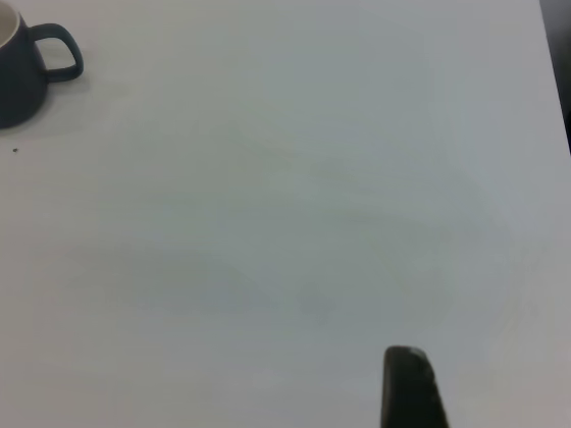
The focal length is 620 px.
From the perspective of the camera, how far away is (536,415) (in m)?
0.463

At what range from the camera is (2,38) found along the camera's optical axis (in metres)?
0.517

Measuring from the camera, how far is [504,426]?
45.8cm

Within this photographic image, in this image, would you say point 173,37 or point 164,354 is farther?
point 173,37

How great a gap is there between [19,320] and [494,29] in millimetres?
549

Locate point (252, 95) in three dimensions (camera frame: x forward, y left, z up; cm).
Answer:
(60.6, 3.2, 11.6)

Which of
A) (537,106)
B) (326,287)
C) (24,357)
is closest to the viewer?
(24,357)

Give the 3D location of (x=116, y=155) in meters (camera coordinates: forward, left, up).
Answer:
(0.559, 0.151, 0.053)

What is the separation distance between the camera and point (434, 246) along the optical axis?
53.2 cm

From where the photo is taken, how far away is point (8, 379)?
45.2 cm

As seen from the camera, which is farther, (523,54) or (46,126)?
(523,54)

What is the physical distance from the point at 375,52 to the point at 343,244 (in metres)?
0.231

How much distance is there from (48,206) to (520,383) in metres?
0.406

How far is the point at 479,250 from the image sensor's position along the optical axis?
1.749 ft

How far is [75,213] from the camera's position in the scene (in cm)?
52.5

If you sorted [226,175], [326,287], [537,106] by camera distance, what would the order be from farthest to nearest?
[537,106] > [226,175] > [326,287]

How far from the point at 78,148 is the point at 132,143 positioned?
0.155 ft

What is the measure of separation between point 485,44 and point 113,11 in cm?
39.1

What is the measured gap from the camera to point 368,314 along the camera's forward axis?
1.627 feet

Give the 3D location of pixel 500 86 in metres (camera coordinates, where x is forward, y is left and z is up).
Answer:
(0.633, -0.217, 0.130)

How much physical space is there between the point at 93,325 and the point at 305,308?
0.164 meters

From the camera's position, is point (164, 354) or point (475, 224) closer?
point (164, 354)

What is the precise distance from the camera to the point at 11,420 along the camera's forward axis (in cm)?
43.8
